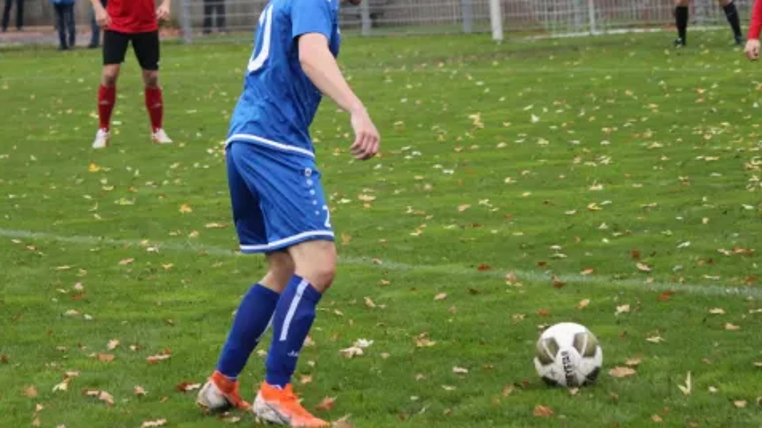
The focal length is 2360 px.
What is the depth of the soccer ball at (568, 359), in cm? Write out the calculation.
Edges: (533, 359), (603, 359)
Physical size ~ 27.2 cm
Size in pixels = 603 - 533 = 70 px
Depth = focal length * physical size / size in pixels = 2360 * 27.2 / 70 = 917.0 cm
